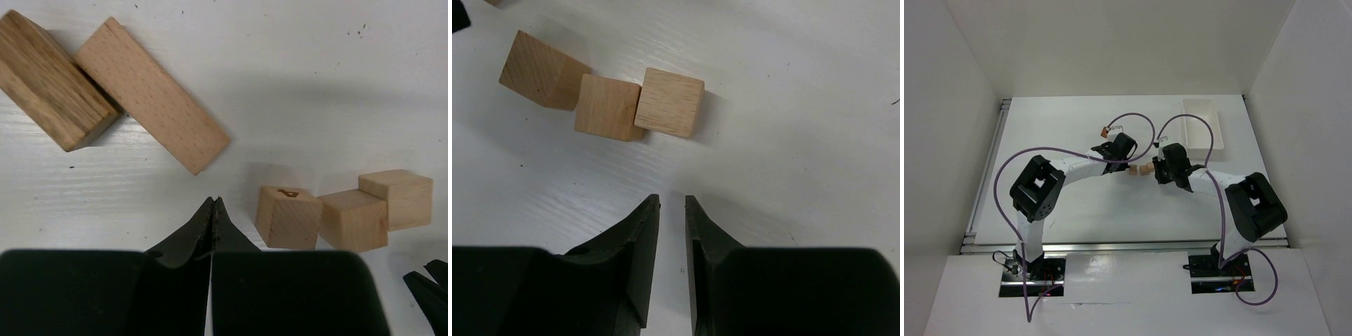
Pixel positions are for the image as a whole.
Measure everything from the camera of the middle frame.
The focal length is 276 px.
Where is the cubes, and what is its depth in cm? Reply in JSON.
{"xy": [607, 107], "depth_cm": 13.8}
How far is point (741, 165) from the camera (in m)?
0.164
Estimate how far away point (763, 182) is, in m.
0.164
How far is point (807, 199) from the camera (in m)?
0.163
